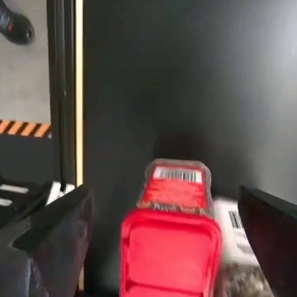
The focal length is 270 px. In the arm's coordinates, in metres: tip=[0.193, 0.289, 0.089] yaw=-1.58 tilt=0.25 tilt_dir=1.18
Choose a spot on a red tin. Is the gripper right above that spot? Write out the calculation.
Red tin: pixel (171, 229)
Going straight down, the gripper lands at: (184, 142)
Gap right in the image ≈ 0.001 m
Gap up in the image ≈ -0.024 m
Image right, in the arm's axes = (cos(yaw), sin(yaw)) = (cos(-1.58), sin(-1.58)) = (-0.009, -1.000)
Image up, in the arm's axes = (-sin(yaw), cos(yaw)) = (1.000, -0.009)
Move = gap right × image right + gap up × image up = 0.001 × (-0.009, -1.000) + (-0.024) × (1.000, -0.009) = (-0.024, -0.001) m
New position = tip + move = (0.193, 0.289) + (-0.024, -0.001) = (0.169, 0.288) m
Length of the move = √((-0.024)² + (-0.001)²) = 0.024 m
Lined up (within 0.02 m)? 0.024 ≥ 0.02, so no
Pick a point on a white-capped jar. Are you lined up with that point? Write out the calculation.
White-capped jar: pixel (233, 240)
Going straight down, the gripper lands at: (184, 142)
Gap right in the image ≈ 0.035 m
Gap up in the image ≈ -0.051 m
Image right, in the arm's axes = (cos(yaw), sin(yaw)) = (cos(-1.58), sin(-1.58)) = (-0.009, -1.000)
Image up, in the arm's axes = (-sin(yaw), cos(yaw)) = (1.000, -0.009)
Move = gap right × image right + gap up × image up = 0.035 × (-0.009, -1.000) + (-0.051) × (1.000, -0.009) = (-0.051, -0.035) m
New position = tip + move = (0.193, 0.289) + (-0.051, -0.035) = (0.142, 0.254) m
Length of the move = √((-0.051)² + (-0.035)²) = 0.062 m
Lined up (within 0.02 m)? 0.062 ≥ 0.02, so no
